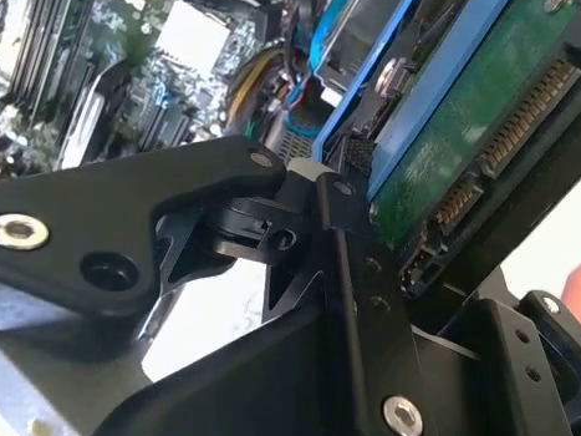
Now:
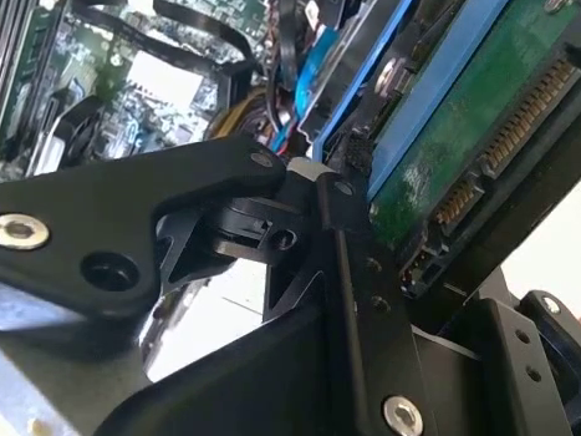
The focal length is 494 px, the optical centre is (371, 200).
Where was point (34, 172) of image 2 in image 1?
[75, 125]
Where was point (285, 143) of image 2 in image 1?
[300, 95]
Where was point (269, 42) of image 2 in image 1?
[284, 11]
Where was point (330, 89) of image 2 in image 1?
[342, 39]
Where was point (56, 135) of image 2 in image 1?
[97, 91]
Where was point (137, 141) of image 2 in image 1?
[163, 103]
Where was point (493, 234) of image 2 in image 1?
on the gripper
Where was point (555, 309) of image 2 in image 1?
on the gripper
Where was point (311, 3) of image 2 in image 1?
out of view
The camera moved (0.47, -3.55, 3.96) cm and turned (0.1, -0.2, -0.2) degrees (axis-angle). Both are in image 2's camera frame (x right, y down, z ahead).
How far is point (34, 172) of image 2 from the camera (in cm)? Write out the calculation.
Same point in image 1: (75, 125)
Lens distortion: small
Without the rotation = (75, 125) rotated by (-0.1, 0.2, 0.2) degrees = (78, 125)
Disparity in y = 125 − 172 = -47 px
Pixels from centre = 125 − 200 = -75 px
Depth = (focal length × move down − pixels from centre × move ahead) / disparity = (494 × (-3.55) − (-75) × 3.96) / (-47) = (-1753.7 − (-297)) / (-47) = -1456.7 / (-47) = 31.0 cm
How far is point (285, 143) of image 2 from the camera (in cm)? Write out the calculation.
Same point in image 1: (300, 95)
Lens distortion: small
Without the rotation = (300, 95) rotated by (-0.1, 0.2, 0.2) degrees = (302, 96)
Disparity in y = 96 − 143 = -47 px
Pixels from centre = 96 − 200 = -104 px
Depth = (focal length × move down − pixels from centre × move ahead) / disparity = (494 × (-3.55) − (-104) × 3.96) / (-47) = (-1753.7 − (-411.84)) / (-47) = -1341.86 / (-47) = 28.6 cm
